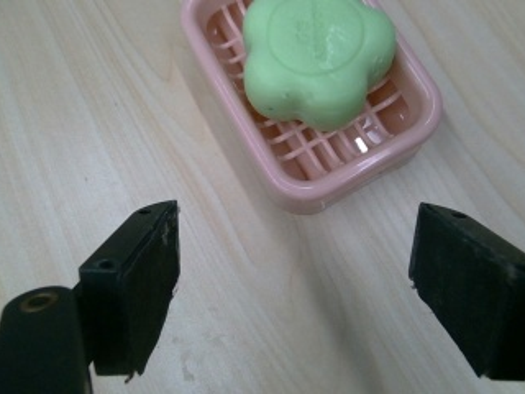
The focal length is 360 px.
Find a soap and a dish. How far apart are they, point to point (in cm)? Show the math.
Soap: pixel (315, 54), depth: about 13.7 cm
Dish: pixel (324, 187), depth: about 14.7 cm
Difference across the image: about 5.1 cm
Depth difference = 14.7 - 13.7 = 1.0 cm
Total distance = sqrt(difference across the image^2 + depth difference^2) = sqrt(5.1^2 + 1.0^2) = 5.2 cm
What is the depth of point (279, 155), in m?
0.17
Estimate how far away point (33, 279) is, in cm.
18.6
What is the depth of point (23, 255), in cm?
18.9
